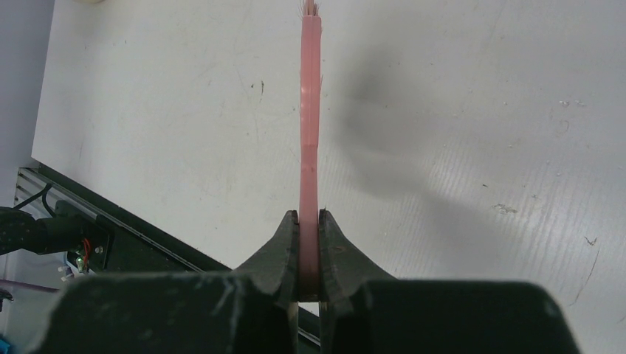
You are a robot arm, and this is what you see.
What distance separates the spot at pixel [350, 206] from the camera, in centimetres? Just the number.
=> 33.1
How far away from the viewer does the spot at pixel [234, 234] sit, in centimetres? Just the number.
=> 40.7
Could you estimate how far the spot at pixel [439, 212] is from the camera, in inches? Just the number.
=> 11.4
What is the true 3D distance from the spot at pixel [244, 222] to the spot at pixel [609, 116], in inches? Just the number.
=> 14.2
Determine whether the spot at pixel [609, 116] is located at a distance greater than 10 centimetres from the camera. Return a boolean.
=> true
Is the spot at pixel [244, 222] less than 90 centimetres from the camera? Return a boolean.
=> true
